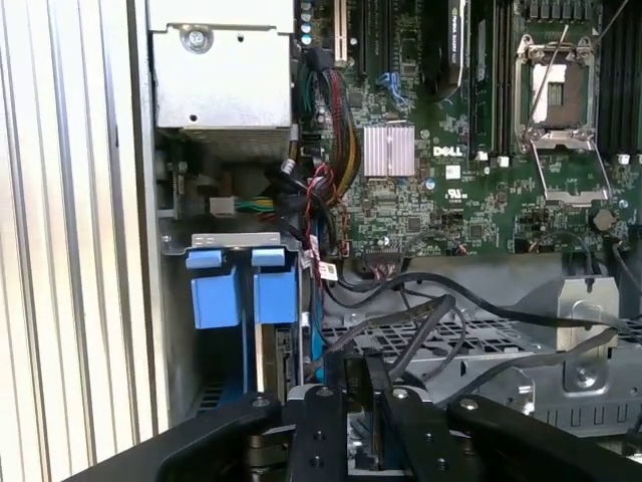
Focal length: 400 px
**Question:** Which one's further back, the surface at (232, 58) or the surface at (50, 435)?
**Answer:** the surface at (50, 435)

**Question:** Which one is closer to the lens, the surface at (325, 190) or the surface at (44, 229), in this image?
**Answer:** the surface at (325, 190)

**Question:** Is the separation between the surface at (333, 109) and the camera under 500mm?
**Answer:** yes

**Question:** Can you tell me which is farther away, the surface at (166, 424) or the surface at (502, 337)?
**Answer:** the surface at (502, 337)

**Question:** Checking: how far is the surface at (232, 58) from the surface at (44, 229)? (Unit: mm)
**Answer:** 253mm

